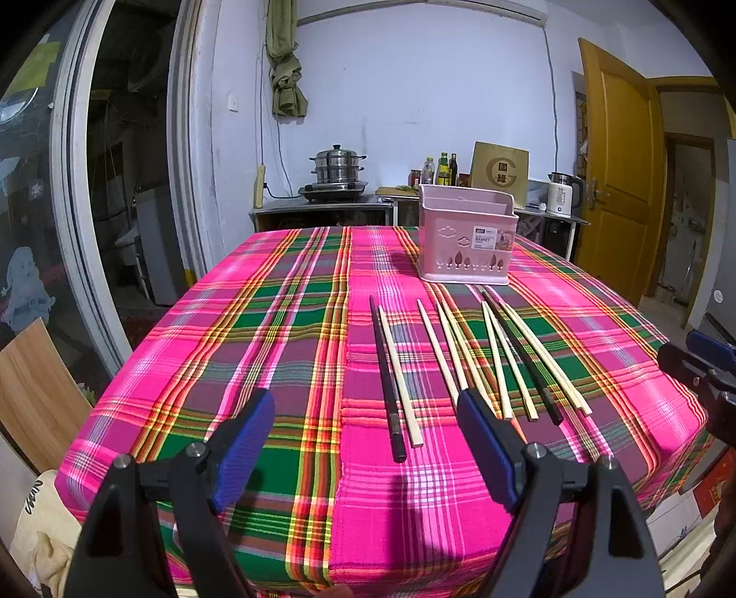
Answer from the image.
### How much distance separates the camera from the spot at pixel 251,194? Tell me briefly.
Estimated at 129.1cm.

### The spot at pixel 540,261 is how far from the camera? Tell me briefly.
Maybe 51.3cm.

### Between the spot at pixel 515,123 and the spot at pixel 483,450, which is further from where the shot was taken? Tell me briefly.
The spot at pixel 515,123 is more distant.

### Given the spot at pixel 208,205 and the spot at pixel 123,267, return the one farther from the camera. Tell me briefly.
My answer is the spot at pixel 123,267.

